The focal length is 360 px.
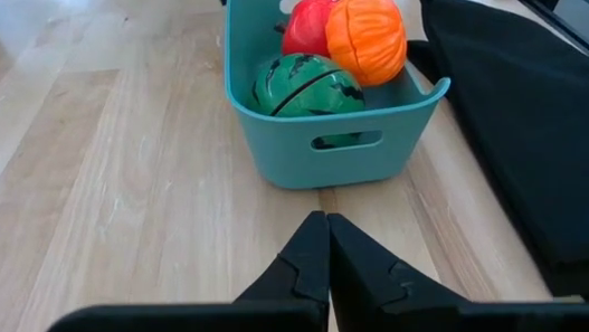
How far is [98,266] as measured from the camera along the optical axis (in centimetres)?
17.6

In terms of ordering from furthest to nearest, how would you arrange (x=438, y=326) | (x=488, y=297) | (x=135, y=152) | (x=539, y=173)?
(x=135, y=152) > (x=539, y=173) > (x=488, y=297) > (x=438, y=326)

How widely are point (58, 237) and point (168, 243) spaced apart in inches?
2.34

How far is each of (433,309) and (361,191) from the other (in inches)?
6.26

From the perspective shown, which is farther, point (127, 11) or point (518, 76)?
point (127, 11)

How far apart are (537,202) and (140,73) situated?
28.6 cm

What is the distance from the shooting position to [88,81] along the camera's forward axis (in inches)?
11.32

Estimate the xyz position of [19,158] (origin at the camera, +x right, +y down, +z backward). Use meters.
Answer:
(-0.176, -0.005, -0.230)

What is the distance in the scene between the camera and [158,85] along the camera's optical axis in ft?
0.916

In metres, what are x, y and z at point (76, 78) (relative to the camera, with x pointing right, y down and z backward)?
(-0.176, -0.070, -0.291)

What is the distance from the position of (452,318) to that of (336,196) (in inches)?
6.37

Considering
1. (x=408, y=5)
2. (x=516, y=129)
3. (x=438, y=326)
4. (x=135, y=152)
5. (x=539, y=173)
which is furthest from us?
(x=408, y=5)

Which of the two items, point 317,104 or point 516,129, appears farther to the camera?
point 516,129

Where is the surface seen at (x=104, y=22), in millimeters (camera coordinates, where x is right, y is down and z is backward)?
(-187, -141, -356)

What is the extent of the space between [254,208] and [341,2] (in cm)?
12.3

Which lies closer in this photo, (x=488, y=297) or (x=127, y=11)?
(x=488, y=297)

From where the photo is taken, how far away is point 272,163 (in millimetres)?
185

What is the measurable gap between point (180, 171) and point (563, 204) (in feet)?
0.667

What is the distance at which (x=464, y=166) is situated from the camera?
0.689 ft

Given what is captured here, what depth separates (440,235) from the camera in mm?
180

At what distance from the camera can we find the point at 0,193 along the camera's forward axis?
21.0cm

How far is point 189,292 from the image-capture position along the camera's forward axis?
0.543 feet

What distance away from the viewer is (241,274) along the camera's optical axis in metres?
0.170
